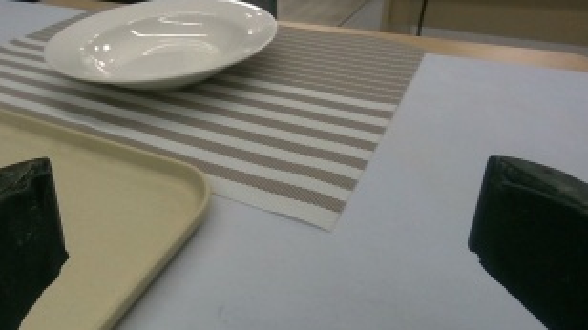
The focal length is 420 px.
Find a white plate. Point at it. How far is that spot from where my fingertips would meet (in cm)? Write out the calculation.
Where the fingertips would meet: at (268, 203), depth ≈ 11.2 cm
White plate: at (153, 44), depth ≈ 43.1 cm
Forward = object depth − fingertip depth = 43.1 − 11.2 = 31.9 cm
Right of the fingertips ≈ -9.4 cm
Down from the fingertips ≈ -14.6 cm
Straight-line distance = √(forward² + right² + down²) = √(31.9² + (-9.4)² + (-14.6)²) = 36.3 cm
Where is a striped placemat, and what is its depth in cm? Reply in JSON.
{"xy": [277, 126], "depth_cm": 31.0}
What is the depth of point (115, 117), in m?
0.336
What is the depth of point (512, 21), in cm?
130.4
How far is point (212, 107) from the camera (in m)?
0.341
